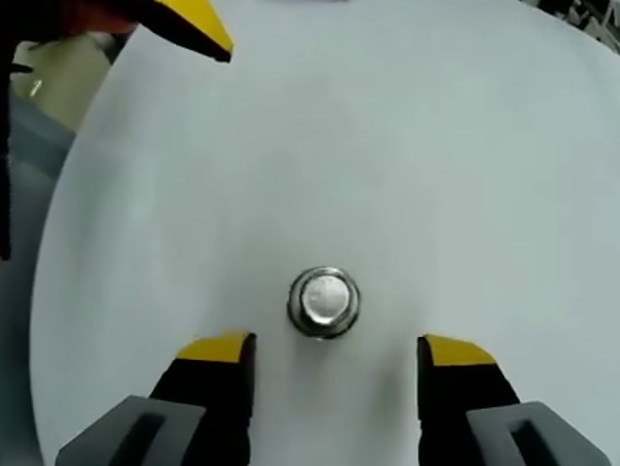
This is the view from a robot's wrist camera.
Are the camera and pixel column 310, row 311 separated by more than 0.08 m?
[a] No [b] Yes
b
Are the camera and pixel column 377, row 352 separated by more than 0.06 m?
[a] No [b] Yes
b
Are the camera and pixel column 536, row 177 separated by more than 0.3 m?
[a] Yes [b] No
b
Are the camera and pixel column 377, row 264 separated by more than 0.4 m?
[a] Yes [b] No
b
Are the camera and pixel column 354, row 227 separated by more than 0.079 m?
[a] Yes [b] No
a
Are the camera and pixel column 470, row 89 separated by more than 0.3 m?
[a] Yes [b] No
b
